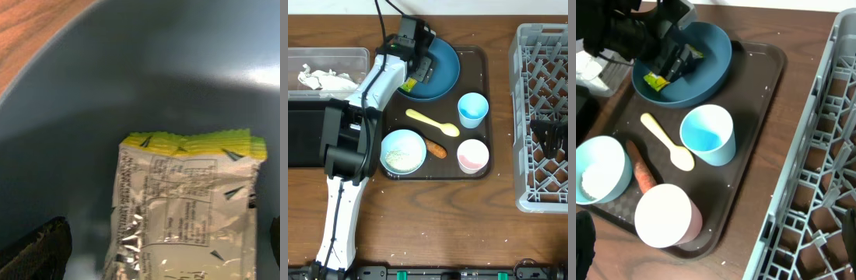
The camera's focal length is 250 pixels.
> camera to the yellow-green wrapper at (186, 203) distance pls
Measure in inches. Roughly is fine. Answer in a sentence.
Judging by eye, the yellow-green wrapper at (186, 203) is 3 in from the camera.
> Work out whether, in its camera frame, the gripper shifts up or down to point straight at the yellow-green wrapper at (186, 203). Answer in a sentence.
In the camera picture, the vertical way to aim at the yellow-green wrapper at (186, 203) is up.
